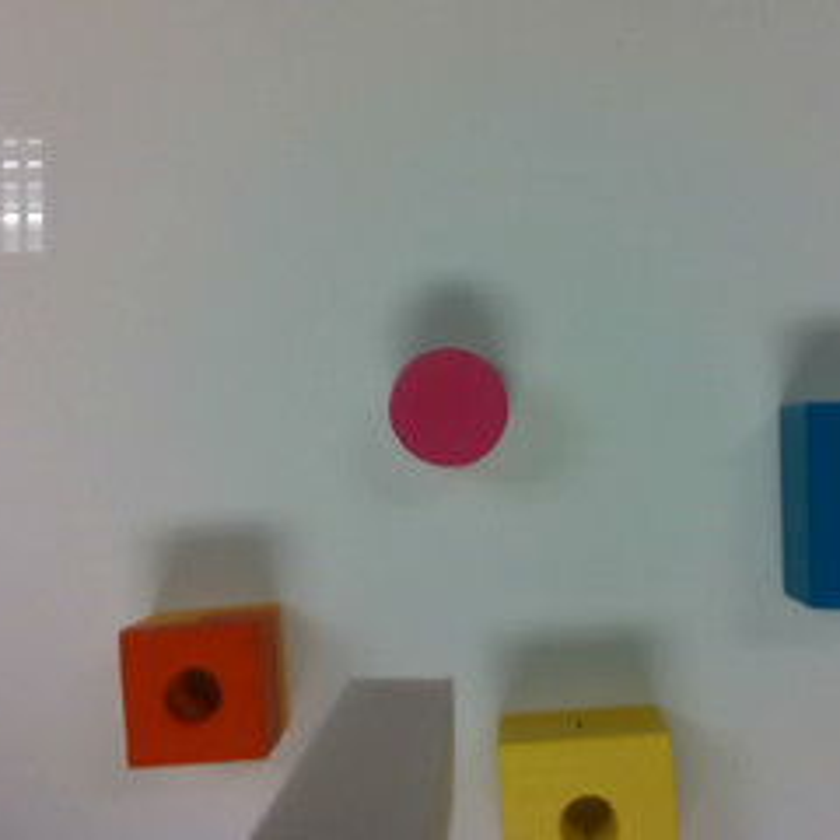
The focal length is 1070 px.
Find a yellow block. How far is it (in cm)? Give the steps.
Location: (586, 775)
Endpoints: (502, 773), (673, 773)
Size in pixels = 673 − 502 = 171 px
Real size ≈ 4.8 cm
Distance = focal length × real size ÷ size in pixels = 1070 × 4.8 ÷ 171 = 30.0 cm
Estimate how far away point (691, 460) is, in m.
0.334
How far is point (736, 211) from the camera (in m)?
0.333
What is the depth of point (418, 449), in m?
0.311
